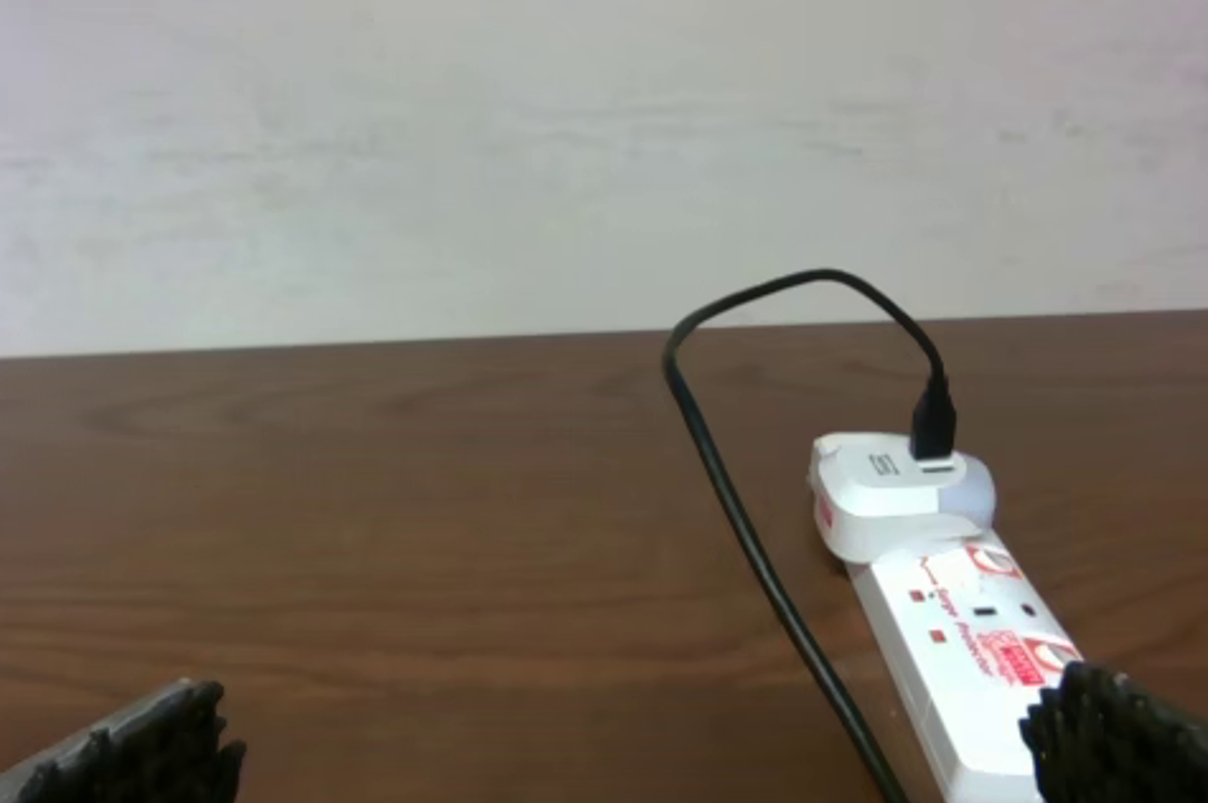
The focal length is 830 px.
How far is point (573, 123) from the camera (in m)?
0.546
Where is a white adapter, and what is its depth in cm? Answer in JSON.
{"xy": [977, 646], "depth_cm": 29.3}
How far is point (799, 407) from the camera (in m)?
0.497
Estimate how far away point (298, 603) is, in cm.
36.7
